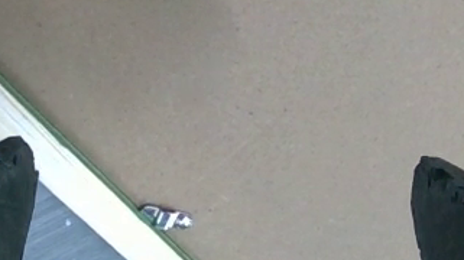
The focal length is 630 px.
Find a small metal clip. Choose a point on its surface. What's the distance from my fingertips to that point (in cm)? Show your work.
Where the fingertips would meet: at (224, 163), depth ~ 14.9 cm
Small metal clip: at (164, 218), depth ~ 24.9 cm
Forward = object depth - fingertip depth = 24.9 - 14.9 = 10.0 cm
Right of the fingertips ~ -2.6 cm
Down from the fingertips ~ 3.4 cm
Total distance = sqrt(forward**2 + right**2 + down**2) = sqrt(10.0**2 + (-2.6)**2 + 3.4**2) = 10.9 cm
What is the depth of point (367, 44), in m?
0.253
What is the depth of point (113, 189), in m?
0.236
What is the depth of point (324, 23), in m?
0.244
